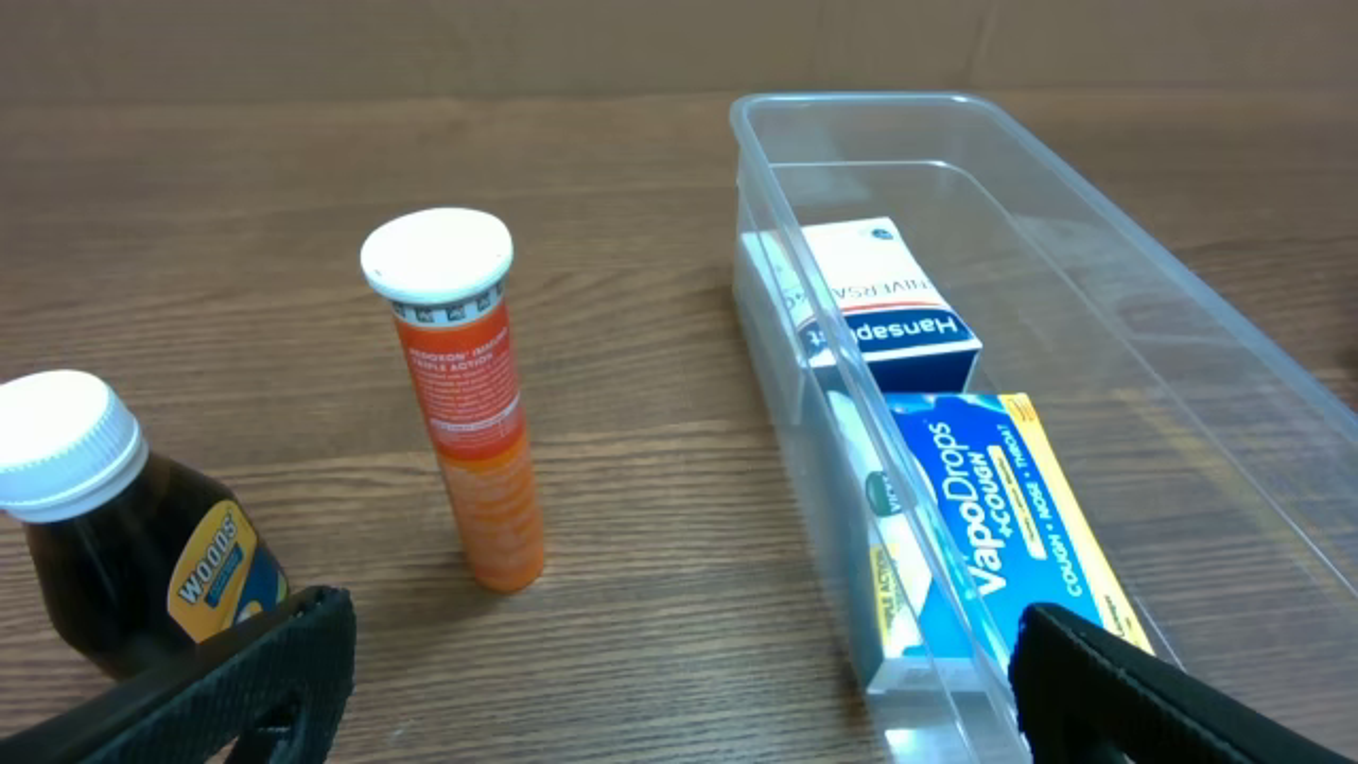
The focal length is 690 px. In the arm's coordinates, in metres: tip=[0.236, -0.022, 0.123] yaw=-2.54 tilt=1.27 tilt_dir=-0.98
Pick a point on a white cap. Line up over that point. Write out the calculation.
White cap: pixel (73, 444)
Where the gripper would land: below the image
Gap right in the image ≈ -0.127 m
Gap up in the image ≈ 0.050 m
Image right, in the arm's axes = (cos(yaw), sin(yaw)) = (cos(-2.54), sin(-2.54)) = (-0.824, -0.566)
Image up, in the arm's axes = (-sin(yaw), cos(yaw)) = (0.566, -0.824)
Move = gap right × image right + gap up × image up = -0.127 × (-0.824, -0.566) + 0.050 × (0.566, -0.824) = (0.133, 0.031) m
New position = tip + move = (0.236, -0.022) + (0.133, 0.031) = (0.369, 0.009) m
Distance to move = √(0.133² + 0.031²) = 0.137 m
Lined up before the move (within 0.02 m)? 0.137 ≥ 0.02, so no
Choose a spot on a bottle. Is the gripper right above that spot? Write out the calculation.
Bottle: pixel (153, 561)
Where the gripper would land: below the image
Gap right in the image ≈ -0.126 m
Gap up in the image ≈ 0.045 m
Image right, in the arm's axes = (cos(yaw), sin(yaw)) = (cos(-2.54), sin(-2.54)) = (-0.824, -0.566)
Image up, in the arm's axes = (-sin(yaw), cos(yaw)) = (0.566, -0.824)
Move = gap right × image right + gap up × image up = -0.126 × (-0.824, -0.566) + 0.045 × (0.566, -0.824) = (0.129, 0.034) m
New position = tip + move = (0.236, -0.022) + (0.129, 0.034) = (0.365, 0.012) m
Distance to move = √(0.129² + 0.034²) = 0.133 m
Lined up (within 0.02 m)? 0.133 ≥ 0.02, so no
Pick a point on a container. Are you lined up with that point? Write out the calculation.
Container: pixel (1204, 438)
Where the gripper would land: below the image
Gap right in the image ≈ 0.185 m
Gap up in the image ≈ 0.113 m
Image right, in the arm's axes = (cos(yaw), sin(yaw)) = (cos(-2.54), sin(-2.54)) = (-0.824, -0.566)
Image up, in the arm's axes = (-sin(yaw), cos(yaw)) = (0.566, -0.824)
Move = gap right × image right + gap up × image up = 0.185 × (-0.824, -0.566) + 0.113 × (0.566, -0.824) = (-0.088, -0.198) m
New position = tip + move = (0.236, -0.022) + (-0.088, -0.198) = (0.148, -0.220) m
Distance to move = √((-0.088)² + (-0.198)²) = 0.217 m
Lined up (within 0.02 m)? 0.217 ≥ 0.02, so no
